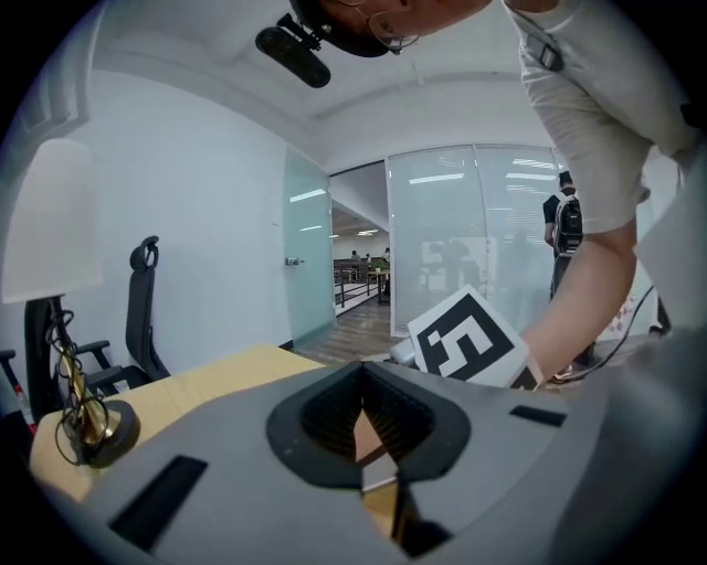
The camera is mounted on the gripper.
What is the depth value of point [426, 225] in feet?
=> about 5.8 ft
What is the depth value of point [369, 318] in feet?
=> about 9.5 ft
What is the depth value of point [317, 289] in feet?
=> about 7.0 ft
